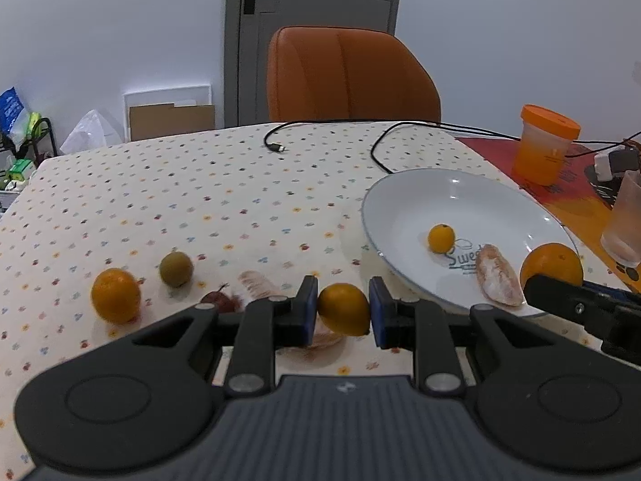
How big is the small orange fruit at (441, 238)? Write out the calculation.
True size ≈ 2.6 cm
Endpoints: (441, 224), (441, 253)
Size in the image = 253 − 224 = 29 px
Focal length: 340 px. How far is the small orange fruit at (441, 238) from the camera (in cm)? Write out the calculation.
Depth = focal length × true size / size in the image = 340 × 2.6 / 29 = 30.5 cm
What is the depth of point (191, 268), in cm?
23.3
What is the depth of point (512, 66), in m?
0.974
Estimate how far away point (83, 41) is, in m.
1.099
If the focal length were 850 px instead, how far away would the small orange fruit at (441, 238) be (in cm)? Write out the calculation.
Depth = focal length × true size / size in the image = 850 × 2.6 / 29 = 76.2 cm
